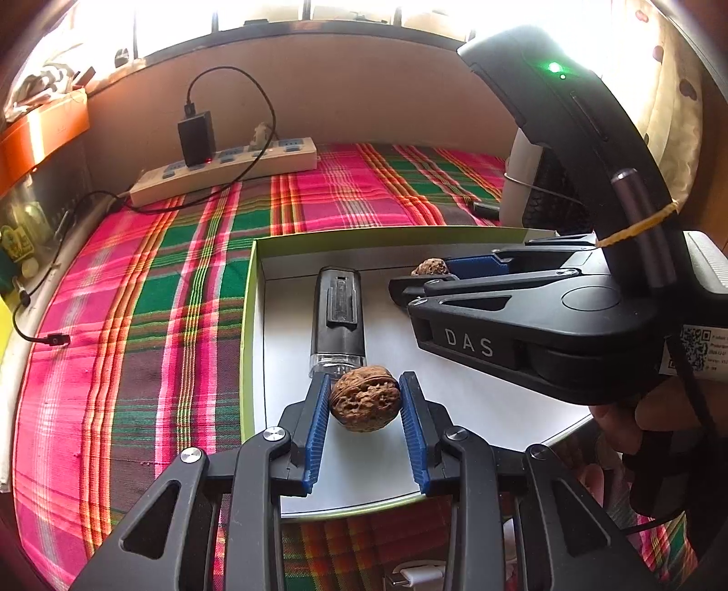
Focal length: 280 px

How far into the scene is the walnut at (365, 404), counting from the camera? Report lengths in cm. 10.1cm
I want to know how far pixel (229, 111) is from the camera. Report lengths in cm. 30.3cm
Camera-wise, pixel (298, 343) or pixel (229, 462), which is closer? pixel (229, 462)
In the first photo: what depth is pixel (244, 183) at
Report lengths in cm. 28.3cm
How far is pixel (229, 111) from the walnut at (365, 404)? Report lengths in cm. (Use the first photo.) 43.4cm
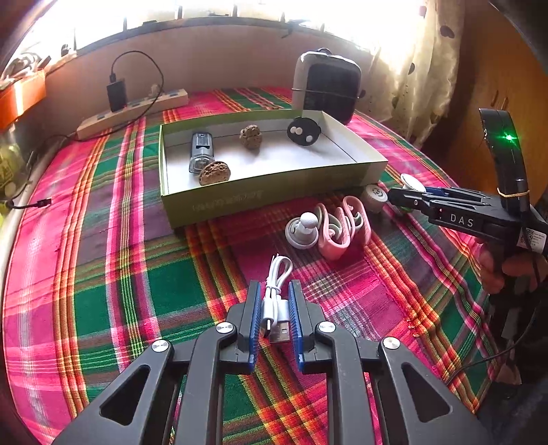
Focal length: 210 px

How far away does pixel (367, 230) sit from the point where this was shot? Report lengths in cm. 16.5cm
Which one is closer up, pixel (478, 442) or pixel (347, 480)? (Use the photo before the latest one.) pixel (478, 442)
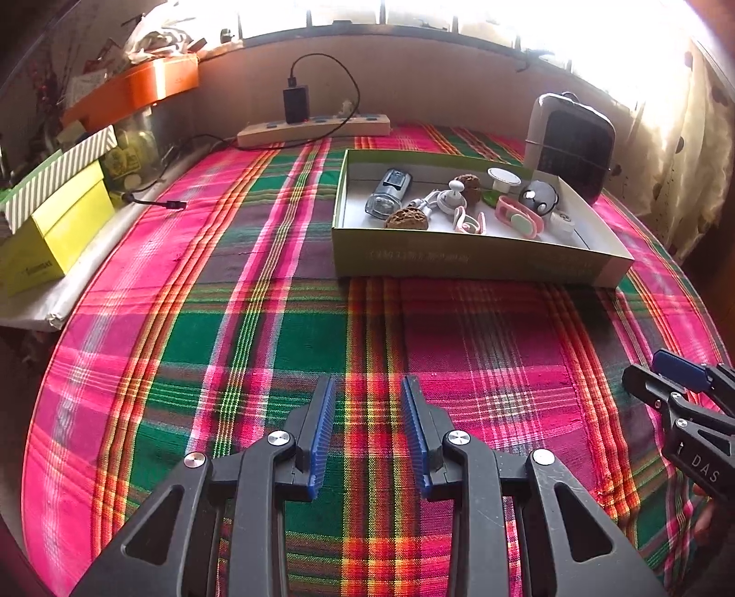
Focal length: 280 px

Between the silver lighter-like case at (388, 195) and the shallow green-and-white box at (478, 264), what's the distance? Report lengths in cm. 8.6cm
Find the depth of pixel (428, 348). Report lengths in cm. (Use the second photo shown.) 11.4cm
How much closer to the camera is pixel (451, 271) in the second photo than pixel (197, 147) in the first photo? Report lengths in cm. 9.2cm
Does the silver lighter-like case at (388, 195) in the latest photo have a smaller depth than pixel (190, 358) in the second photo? no
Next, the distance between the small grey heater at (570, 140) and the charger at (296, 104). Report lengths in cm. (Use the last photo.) 40.0cm
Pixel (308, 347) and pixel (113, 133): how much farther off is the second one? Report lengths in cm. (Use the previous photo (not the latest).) 20.3cm
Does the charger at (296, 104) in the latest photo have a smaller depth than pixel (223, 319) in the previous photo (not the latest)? no
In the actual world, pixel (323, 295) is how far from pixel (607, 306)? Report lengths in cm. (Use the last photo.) 21.4cm
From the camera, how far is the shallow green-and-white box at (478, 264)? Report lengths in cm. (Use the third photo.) 16.3cm
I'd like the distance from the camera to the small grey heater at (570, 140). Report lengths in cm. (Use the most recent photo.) 21.7cm
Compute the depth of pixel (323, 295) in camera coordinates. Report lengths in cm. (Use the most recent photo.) 16.5cm
